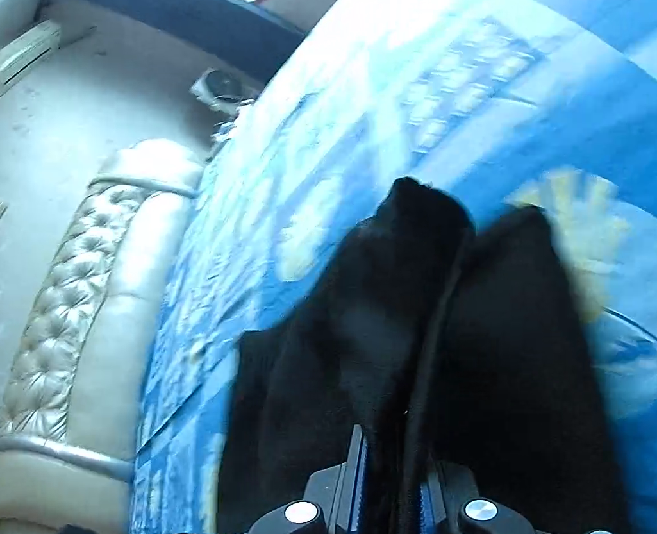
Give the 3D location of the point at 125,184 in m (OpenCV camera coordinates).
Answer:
(-1.012, -0.443, 1.764)

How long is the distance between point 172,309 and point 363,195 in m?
1.035

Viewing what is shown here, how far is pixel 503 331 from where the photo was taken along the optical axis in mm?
150

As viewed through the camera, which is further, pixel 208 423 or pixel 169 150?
pixel 169 150

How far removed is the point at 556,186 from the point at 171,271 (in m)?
1.612

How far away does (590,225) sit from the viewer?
0.542 ft

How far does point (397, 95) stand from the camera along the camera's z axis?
1.475 feet

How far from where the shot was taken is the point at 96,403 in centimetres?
111.6

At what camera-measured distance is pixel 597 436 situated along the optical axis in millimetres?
110

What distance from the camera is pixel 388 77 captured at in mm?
509

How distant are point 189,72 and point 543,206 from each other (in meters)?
3.391

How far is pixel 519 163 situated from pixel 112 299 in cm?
152.9

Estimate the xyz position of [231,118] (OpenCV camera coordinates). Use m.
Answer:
(-0.705, -1.055, 2.604)

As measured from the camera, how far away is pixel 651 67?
0.508ft

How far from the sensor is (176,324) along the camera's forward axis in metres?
1.096

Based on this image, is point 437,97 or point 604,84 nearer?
point 604,84

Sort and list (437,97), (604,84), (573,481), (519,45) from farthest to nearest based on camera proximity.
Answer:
(437,97), (519,45), (604,84), (573,481)

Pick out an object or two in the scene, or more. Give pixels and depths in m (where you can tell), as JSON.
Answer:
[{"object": "pants", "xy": [420, 344]}, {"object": "padded cream headboard", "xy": [86, 306], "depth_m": 1.340}]
